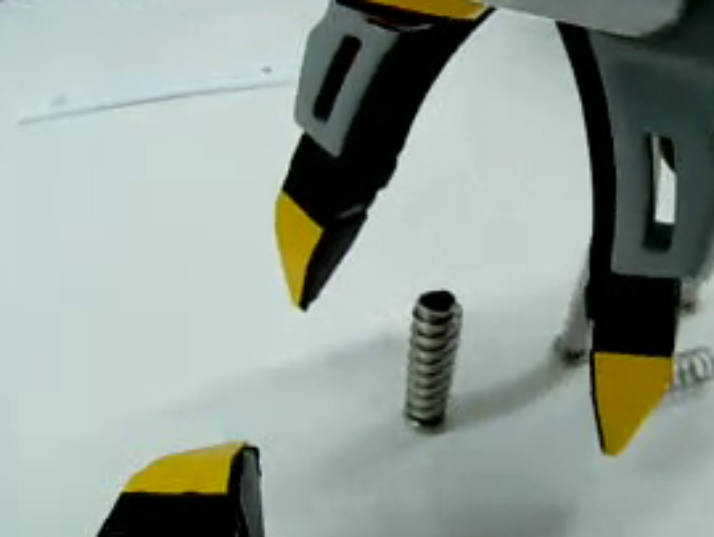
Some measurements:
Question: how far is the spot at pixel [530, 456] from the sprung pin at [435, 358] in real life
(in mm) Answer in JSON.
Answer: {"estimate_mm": 55}

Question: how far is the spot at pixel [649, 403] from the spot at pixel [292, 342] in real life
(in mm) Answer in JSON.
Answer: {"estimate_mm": 146}

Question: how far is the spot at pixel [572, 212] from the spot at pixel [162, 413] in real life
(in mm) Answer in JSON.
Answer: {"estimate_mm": 254}

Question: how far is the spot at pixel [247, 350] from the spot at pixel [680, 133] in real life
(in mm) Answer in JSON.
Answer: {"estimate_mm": 185}

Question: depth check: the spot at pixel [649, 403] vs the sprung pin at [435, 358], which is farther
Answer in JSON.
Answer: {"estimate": "sprung pin at [435, 358]"}

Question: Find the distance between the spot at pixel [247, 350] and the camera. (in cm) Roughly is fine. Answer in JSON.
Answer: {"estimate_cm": 23}

